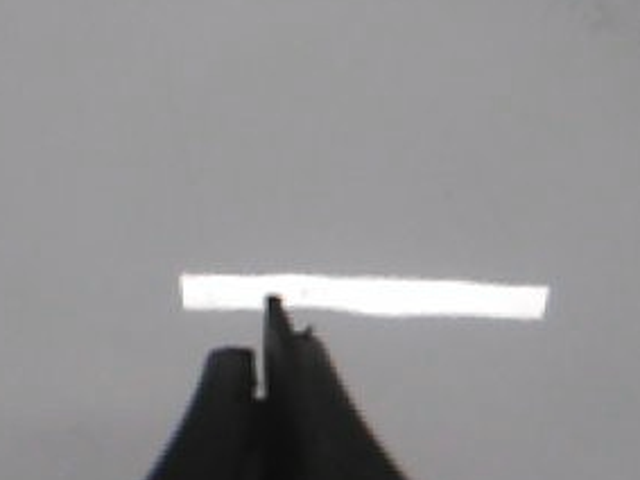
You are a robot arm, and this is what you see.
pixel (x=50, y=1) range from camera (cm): 36.6
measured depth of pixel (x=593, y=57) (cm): 37.2
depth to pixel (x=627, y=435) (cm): 36.2
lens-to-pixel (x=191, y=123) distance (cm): 36.5
